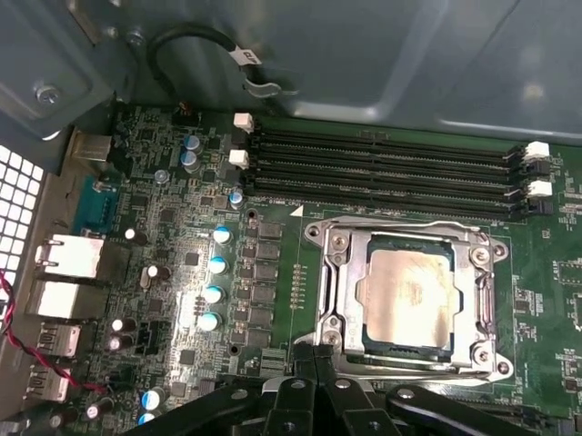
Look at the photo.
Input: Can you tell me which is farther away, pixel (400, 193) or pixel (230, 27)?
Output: pixel (400, 193)
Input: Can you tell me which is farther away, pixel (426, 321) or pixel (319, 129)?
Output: pixel (319, 129)
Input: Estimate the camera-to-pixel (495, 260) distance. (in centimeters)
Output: 17.9
